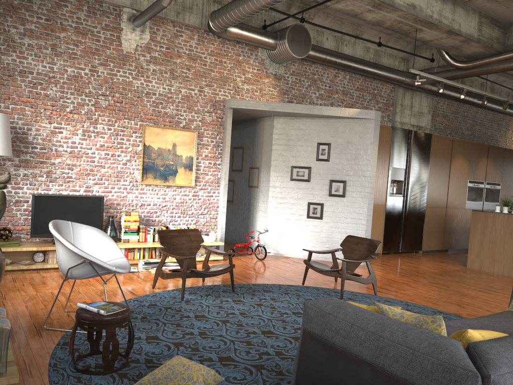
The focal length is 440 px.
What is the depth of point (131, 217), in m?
7.697
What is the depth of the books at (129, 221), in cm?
771.0
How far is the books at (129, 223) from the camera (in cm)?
771.6
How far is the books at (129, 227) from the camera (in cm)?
771.9
